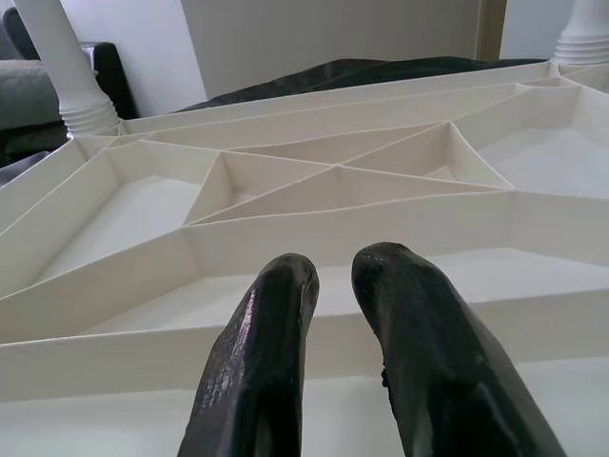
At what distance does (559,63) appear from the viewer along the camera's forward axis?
12.02 inches

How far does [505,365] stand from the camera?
64mm

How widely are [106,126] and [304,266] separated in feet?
1.116

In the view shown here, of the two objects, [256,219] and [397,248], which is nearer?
[397,248]

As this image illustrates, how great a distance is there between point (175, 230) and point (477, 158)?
14.7cm

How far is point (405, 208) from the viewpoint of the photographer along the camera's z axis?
16.9 centimetres

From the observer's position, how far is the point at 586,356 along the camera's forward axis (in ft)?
0.392

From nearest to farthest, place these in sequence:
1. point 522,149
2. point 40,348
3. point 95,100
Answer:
point 40,348 < point 522,149 < point 95,100

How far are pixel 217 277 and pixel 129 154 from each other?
171 mm

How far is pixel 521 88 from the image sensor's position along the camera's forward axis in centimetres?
26.9

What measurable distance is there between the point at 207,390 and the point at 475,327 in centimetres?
4.6

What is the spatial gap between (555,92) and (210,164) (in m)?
0.237

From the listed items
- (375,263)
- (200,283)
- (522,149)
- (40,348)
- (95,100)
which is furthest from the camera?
(95,100)

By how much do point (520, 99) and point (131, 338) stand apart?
272 mm

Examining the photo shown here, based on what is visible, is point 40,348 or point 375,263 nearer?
point 375,263

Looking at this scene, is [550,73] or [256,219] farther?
[550,73]

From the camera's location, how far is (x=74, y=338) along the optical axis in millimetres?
127

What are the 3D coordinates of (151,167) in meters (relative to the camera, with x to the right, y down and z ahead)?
(-0.119, -0.044, 0.300)

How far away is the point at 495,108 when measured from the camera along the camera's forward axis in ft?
0.813

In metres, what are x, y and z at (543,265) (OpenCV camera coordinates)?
(0.098, 0.017, 0.157)

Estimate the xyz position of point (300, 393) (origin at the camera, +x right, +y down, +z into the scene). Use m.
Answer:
(-0.001, 0.030, 0.068)

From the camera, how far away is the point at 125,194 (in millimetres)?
286

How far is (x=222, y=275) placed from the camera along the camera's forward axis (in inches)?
7.08
